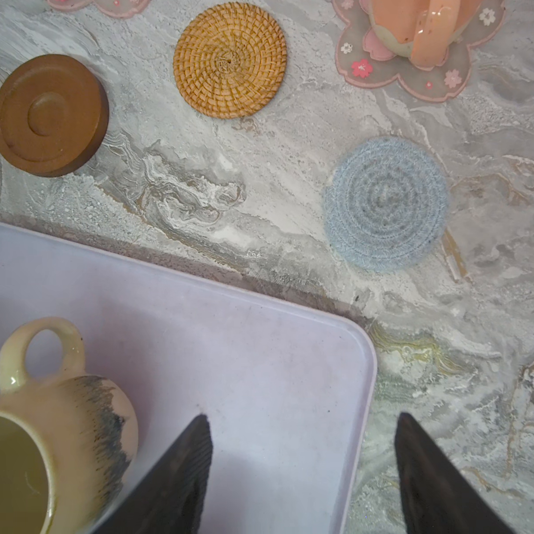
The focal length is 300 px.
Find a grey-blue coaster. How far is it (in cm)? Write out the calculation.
Position in the image: (385, 195)
Edge pixels: (347, 260), (423, 149)
Size in the image = √((423 − 347)² + (260 − 149)²) = 135 px
Physical size ≈ 10.9 cm
Distance from the camera = focal length × physical size ÷ size in the image = 300 × 10.9 ÷ 135 = 24.2 cm
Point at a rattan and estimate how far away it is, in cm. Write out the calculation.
Position in the image: (231, 47)
Edge pixels: (173, 60), (285, 60)
Size in the image = 285 − 173 = 112 px
Physical size ≈ 10.7 cm
Distance from the camera = focal length × physical size ÷ size in the image = 300 × 10.7 ÷ 112 = 28.7 cm
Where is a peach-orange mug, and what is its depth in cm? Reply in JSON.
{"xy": [418, 26], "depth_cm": 20.6}
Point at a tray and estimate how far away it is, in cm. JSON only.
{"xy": [207, 347], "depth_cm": 25.4}
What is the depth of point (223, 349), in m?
0.253
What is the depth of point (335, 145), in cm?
26.8
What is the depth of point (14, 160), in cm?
27.6
